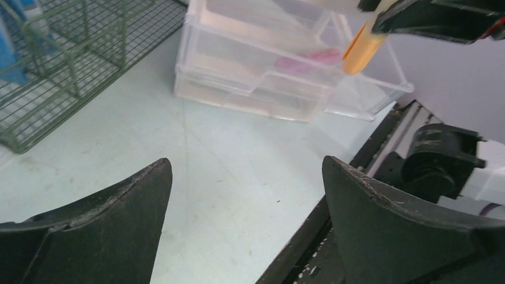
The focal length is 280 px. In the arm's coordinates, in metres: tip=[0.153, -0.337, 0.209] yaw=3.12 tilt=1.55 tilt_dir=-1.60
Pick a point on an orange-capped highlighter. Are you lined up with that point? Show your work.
Orange-capped highlighter: at (367, 41)
Spot straight below the gripper: (186, 256)
Gap right in the picture ≈ 0.085 m
Gap up in the picture ≈ 0.105 m
Picture right, in the arm's axes = (cos(yaw), sin(yaw)) = (cos(3.12), sin(3.12)) = (-1.000, 0.022)
Picture up, in the arm's axes = (-sin(yaw), cos(yaw)) = (-0.022, -1.000)
Move = gap right · picture right + gap up · picture up = 0.085 · (-1.000, 0.022) + 0.105 · (-0.022, -1.000) = (-0.087, -0.103) m
Target = tip + move = (0.153, -0.337) + (-0.087, -0.103) = (0.066, -0.440) m
Length of the move = √((-0.087)² + (-0.103)²) = 0.135 m
Lined up (within 0.02 m)? 0.135 ≥ 0.02, so no
